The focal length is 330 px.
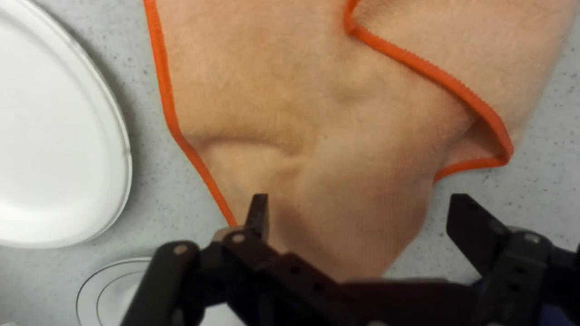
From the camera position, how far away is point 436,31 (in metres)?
0.154

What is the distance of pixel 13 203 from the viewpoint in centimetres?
22.9

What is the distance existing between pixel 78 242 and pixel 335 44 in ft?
0.706

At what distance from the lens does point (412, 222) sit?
18.8 cm

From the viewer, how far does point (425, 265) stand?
231mm

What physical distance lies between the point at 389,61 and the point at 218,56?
86mm

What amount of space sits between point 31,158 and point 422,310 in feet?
0.786

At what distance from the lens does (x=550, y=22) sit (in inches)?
5.82

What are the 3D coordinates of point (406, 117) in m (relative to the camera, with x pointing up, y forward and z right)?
(0.023, 0.162, 0.056)

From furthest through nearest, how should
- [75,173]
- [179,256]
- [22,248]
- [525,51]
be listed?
1. [22,248]
2. [75,173]
3. [525,51]
4. [179,256]

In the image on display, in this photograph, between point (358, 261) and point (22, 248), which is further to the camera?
point (22, 248)

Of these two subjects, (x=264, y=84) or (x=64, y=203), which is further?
(x=64, y=203)

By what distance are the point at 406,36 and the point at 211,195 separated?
14.9 cm

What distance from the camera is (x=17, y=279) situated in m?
0.279

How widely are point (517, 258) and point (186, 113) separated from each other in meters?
0.158

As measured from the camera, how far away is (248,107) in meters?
0.176

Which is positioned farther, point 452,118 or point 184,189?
point 184,189

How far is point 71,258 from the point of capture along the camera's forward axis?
0.853 feet

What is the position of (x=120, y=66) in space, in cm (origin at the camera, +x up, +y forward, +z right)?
(5.4, 18.5, -9.5)

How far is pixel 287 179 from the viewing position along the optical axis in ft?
0.610

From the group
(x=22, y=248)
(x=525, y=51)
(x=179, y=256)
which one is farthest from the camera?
(x=22, y=248)

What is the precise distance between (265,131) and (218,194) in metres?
0.052

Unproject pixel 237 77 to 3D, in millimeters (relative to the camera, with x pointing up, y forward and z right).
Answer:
(45, 173, -28)
